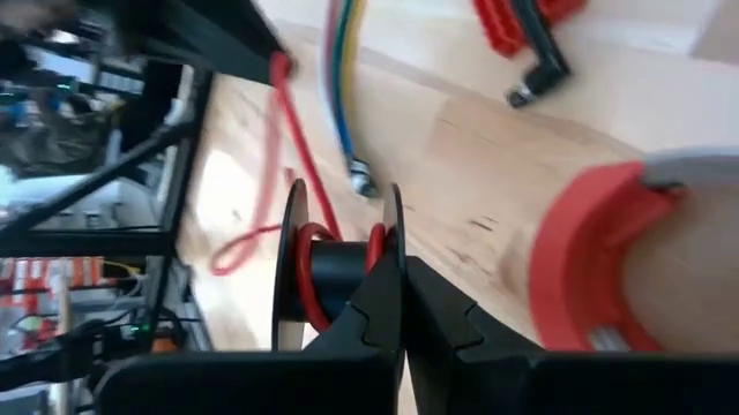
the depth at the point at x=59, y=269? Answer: About 3257 millimetres from the camera.
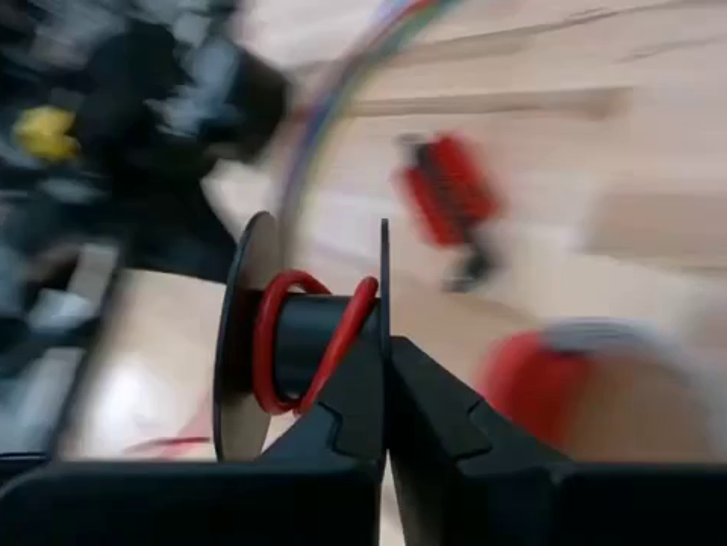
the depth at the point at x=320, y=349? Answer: About 119 millimetres from the camera.
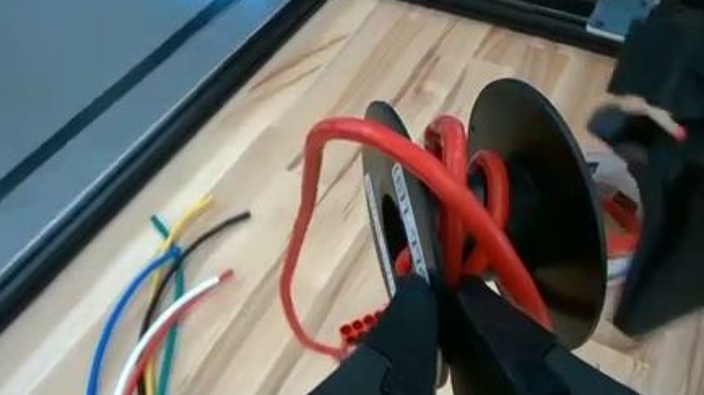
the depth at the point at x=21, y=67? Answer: About 2053 millimetres from the camera.
